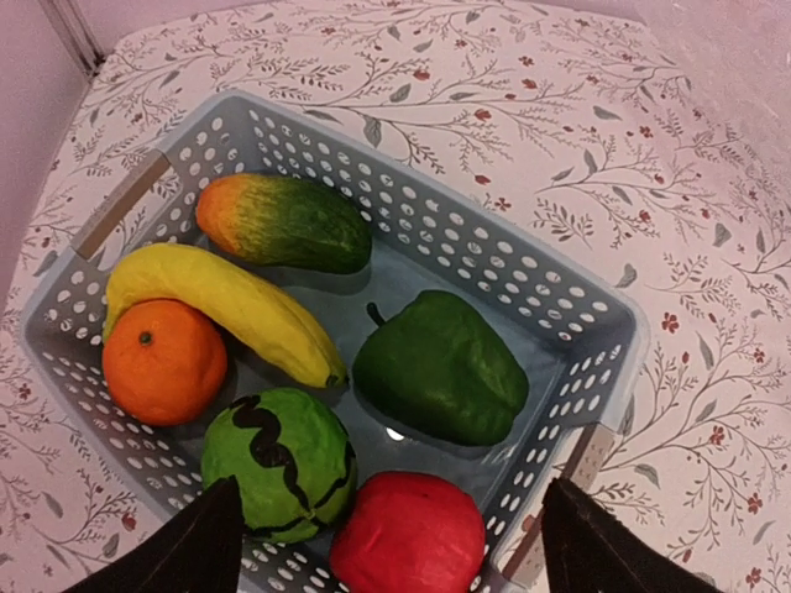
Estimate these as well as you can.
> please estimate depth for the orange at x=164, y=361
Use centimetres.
Roughly 19.2 centimetres
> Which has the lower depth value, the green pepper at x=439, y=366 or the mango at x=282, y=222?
The green pepper
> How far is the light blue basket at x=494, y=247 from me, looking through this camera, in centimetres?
Roughly 21.8 centimetres
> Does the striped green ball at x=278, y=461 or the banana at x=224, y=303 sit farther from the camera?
The banana
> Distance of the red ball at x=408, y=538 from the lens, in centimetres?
Roughly 15.7 centimetres
